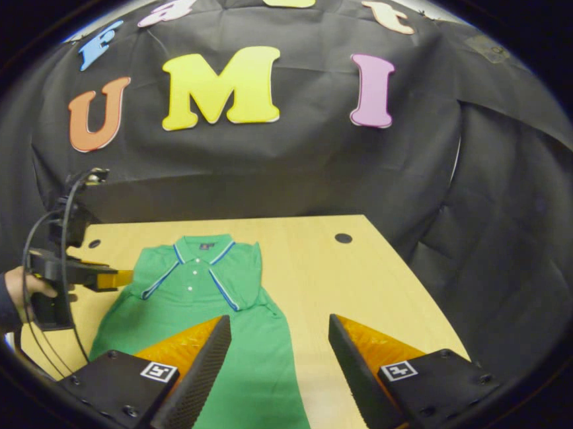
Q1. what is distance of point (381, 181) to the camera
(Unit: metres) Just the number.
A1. 0.70

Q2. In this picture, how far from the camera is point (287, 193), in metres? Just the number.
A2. 0.69

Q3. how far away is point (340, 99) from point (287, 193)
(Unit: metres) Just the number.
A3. 0.39

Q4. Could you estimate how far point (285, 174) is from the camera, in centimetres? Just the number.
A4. 65

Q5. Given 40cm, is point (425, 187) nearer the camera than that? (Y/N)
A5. N.

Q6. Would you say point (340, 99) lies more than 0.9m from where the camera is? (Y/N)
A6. N.

